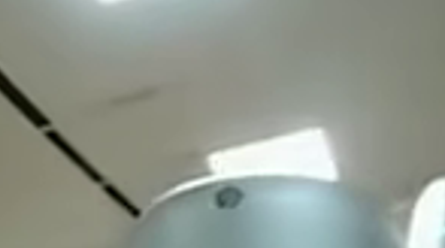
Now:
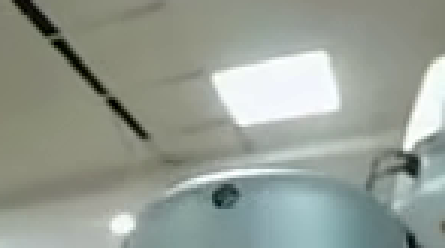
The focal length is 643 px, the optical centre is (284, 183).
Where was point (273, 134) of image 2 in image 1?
hidden
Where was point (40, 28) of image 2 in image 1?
[31, 119]
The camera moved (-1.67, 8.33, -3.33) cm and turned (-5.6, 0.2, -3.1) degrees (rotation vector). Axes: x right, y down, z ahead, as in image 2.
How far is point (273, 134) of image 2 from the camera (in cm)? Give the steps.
Same point in image 1: hidden, so can't triangulate
Depth by eye: about 402.3 cm
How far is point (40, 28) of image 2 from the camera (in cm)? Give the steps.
Same point in image 1: (31, 119)
Lens distortion: too large to triangulate
Depth by eye: about 267.8 cm
